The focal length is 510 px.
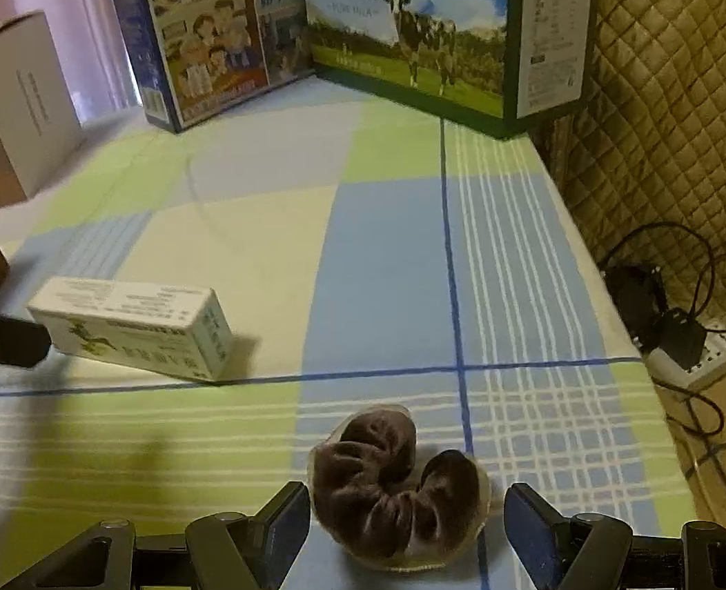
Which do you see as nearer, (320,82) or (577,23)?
(577,23)

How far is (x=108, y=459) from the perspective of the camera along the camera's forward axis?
22.0 centimetres

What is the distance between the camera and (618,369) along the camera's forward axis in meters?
0.223

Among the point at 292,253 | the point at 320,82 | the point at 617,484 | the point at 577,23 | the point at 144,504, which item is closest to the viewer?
the point at 617,484

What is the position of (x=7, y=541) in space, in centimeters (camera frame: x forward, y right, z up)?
(18.8, -18.0, -11.2)

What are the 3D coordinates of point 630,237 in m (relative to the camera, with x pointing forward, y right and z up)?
(0.617, 0.350, 0.085)

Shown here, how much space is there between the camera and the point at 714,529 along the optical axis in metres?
0.070

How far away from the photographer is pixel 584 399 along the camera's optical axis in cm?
21.3

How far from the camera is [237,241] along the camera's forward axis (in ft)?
1.093

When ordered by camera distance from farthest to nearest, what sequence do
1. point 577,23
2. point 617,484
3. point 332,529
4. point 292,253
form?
1. point 577,23
2. point 292,253
3. point 617,484
4. point 332,529

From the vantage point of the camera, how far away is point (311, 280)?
29.4 centimetres

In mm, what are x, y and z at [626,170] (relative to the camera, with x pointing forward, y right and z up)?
(552, 311, 159)

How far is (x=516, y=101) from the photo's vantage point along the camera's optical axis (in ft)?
1.243

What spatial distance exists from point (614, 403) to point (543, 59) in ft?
0.953

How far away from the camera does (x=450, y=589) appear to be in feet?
0.522

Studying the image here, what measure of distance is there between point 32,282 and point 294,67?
1.200 ft

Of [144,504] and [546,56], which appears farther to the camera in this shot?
[546,56]

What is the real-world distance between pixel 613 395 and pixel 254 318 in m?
0.188

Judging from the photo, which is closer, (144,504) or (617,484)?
(617,484)

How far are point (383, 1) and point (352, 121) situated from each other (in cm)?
11.7

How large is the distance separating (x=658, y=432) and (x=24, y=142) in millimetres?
588

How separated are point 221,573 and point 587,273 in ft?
0.846

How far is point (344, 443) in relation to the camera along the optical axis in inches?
6.59
